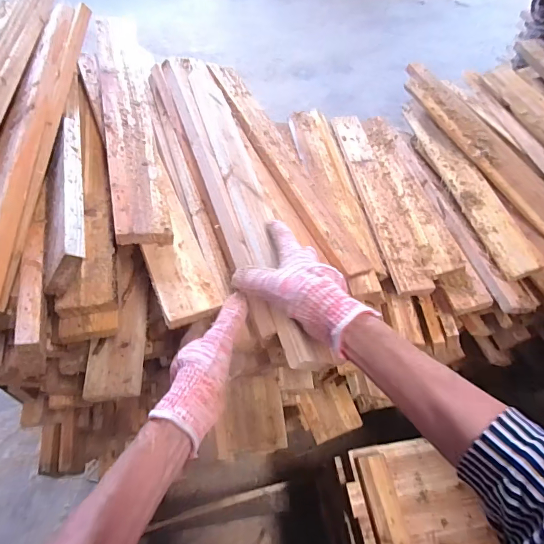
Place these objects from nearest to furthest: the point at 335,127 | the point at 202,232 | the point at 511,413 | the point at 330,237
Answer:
1. the point at 511,413
2. the point at 202,232
3. the point at 330,237
4. the point at 335,127

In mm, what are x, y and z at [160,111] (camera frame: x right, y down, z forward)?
(-179, -258, 613)

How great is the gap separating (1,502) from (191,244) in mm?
1256

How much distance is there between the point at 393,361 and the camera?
337mm

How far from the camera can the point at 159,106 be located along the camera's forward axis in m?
0.617

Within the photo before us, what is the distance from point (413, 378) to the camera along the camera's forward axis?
12.98 inches

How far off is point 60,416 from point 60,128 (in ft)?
1.521

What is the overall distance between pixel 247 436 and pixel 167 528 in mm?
733

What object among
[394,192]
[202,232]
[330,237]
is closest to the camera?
[202,232]

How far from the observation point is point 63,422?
0.670 m

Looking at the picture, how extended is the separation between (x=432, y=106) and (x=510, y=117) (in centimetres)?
16.1

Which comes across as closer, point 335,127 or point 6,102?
point 6,102

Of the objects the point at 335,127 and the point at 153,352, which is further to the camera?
the point at 335,127

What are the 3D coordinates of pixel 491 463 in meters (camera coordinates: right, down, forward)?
(0.156, 0.135, 0.292)

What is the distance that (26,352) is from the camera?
365mm

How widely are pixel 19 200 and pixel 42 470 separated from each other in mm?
472

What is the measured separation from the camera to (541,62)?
83.8 cm

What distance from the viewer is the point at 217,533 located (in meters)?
1.179

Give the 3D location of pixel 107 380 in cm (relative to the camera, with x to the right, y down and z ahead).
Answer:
(-18.8, 12.2, 46.0)

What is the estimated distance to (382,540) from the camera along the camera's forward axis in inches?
32.68

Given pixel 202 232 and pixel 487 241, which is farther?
pixel 487 241

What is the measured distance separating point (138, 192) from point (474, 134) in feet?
2.263

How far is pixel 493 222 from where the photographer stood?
74.1 centimetres
